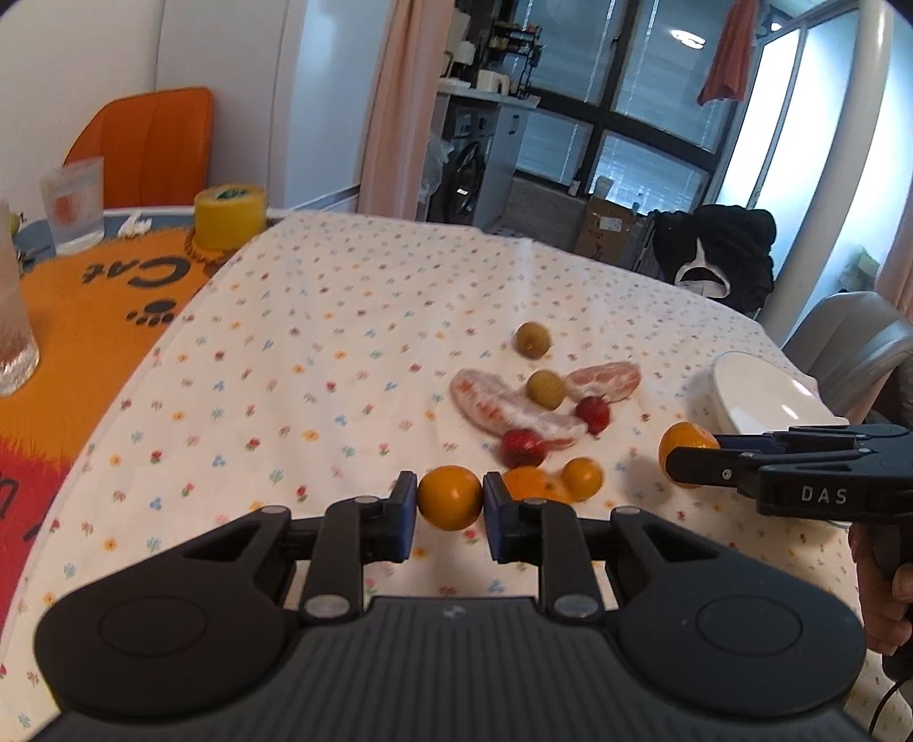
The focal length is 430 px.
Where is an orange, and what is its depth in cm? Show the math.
Pixel: (448, 490)
Endpoints: (449, 465), (449, 530)
Apparent span = 530 - 465 = 65 px
Physical span: about 2.2 cm
Distance = focal length * physical span / apparent span = 430 * 2.2 / 65 = 14.6 cm
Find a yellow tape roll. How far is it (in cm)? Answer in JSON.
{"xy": [229, 214], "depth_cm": 35.3}
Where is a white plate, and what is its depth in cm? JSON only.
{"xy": [756, 398], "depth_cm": 33.2}
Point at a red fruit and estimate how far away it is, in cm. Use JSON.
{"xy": [591, 410], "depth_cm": 26.5}
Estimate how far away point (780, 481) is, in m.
0.125
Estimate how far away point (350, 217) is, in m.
0.472
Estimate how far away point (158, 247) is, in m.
0.352
